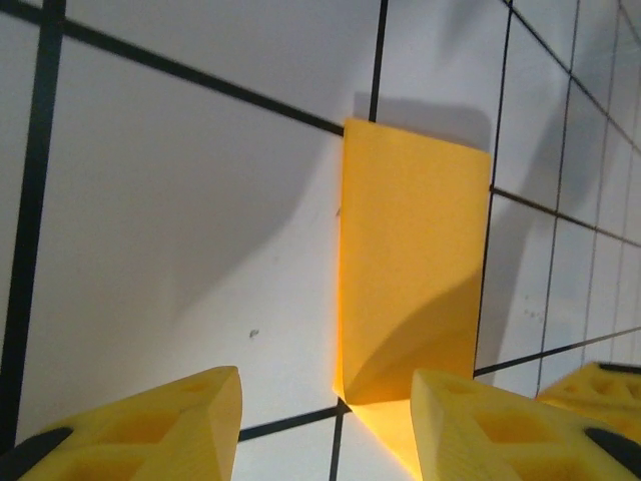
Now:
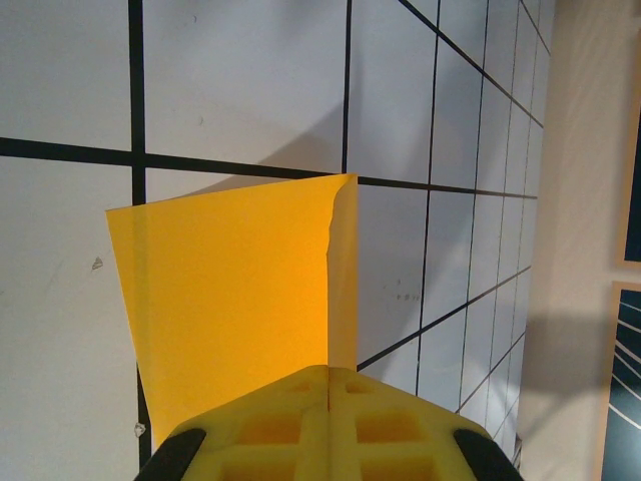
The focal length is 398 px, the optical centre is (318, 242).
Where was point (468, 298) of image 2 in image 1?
[585, 337]
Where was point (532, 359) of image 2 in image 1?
out of view
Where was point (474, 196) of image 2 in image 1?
[595, 234]
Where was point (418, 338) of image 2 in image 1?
[539, 360]
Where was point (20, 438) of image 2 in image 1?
[284, 328]
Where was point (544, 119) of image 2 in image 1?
out of view
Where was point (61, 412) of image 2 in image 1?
[305, 318]
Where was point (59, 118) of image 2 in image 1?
[334, 107]
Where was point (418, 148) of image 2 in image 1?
[549, 177]
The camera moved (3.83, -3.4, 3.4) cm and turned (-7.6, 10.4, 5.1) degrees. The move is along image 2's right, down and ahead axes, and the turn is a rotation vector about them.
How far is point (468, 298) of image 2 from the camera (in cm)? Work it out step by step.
In image 1: (585, 337)
Lens distortion: small
Corrected for the turn = (585, 337) rotated by (7.6, -10.4, -5.1) degrees = (491, 258)
Parallax in y = 258 − 298 = -40 px
Pixels from centre = 258 − 242 = 16 px
Depth = (focal length × move down − pixels from centre × move ahead) ÷ parallax = (398 × (-3.4) − 16 × 3.4) ÷ (-40) = (-1353.2 − 54.4) ÷ (-40) = -1407.6 ÷ (-40) = 35.2 cm
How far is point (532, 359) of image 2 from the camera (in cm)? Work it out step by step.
In image 1: out of view, so can't triangulate
Depth ≈ 63.3 cm
